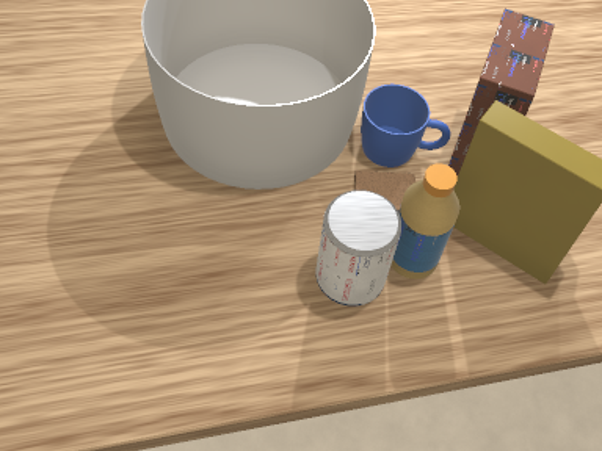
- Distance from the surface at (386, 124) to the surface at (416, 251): 8.4 in
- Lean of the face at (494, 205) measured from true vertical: 0°
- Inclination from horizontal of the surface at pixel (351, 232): 0°
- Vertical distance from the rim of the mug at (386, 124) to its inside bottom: 2.6 in
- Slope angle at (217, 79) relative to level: 0°
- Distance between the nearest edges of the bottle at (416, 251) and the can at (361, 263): 0.3 in
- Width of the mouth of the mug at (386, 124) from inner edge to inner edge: 2.9 in
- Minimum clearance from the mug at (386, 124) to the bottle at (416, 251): 3.4 in
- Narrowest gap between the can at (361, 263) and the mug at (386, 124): 4.3 in
